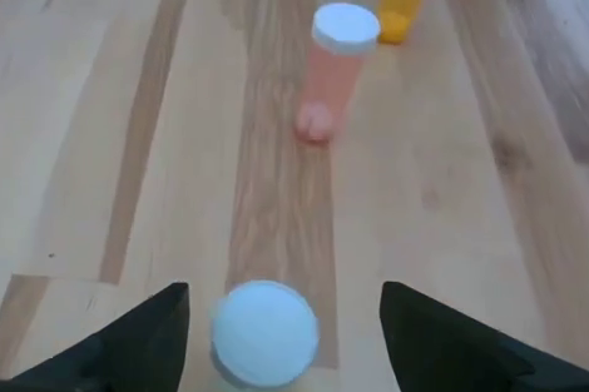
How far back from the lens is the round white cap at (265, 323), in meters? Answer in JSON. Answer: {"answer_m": 0.098}
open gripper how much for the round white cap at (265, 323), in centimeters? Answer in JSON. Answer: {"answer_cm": 2.5}
